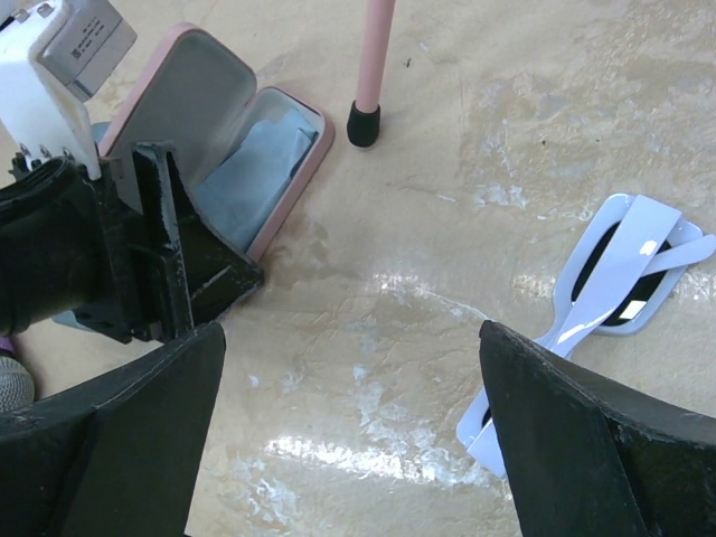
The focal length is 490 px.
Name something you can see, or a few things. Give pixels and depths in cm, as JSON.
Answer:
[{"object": "white sunglasses", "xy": [640, 252], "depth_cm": 21.1}]

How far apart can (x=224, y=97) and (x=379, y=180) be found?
0.410 ft

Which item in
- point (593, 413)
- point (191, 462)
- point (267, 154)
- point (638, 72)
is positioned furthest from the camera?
point (267, 154)

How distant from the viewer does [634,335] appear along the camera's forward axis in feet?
0.743

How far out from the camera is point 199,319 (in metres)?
0.265

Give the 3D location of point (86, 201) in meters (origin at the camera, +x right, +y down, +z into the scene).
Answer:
(-0.118, -0.029, 0.209)

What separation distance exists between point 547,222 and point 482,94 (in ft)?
0.277

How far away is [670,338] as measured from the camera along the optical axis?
8.66 inches

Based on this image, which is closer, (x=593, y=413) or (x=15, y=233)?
(x=593, y=413)

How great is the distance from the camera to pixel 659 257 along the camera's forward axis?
21.2 centimetres

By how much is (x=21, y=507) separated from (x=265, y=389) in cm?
25.5

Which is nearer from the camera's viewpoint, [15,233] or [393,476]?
[15,233]

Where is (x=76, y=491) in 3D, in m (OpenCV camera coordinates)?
(-0.043, 0.034, 0.072)

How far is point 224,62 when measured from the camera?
314 millimetres

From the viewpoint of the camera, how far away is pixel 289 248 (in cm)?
32.0

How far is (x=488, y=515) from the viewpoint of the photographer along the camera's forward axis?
0.792 ft

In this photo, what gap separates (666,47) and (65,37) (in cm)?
27.1

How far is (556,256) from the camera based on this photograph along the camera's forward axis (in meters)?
0.247
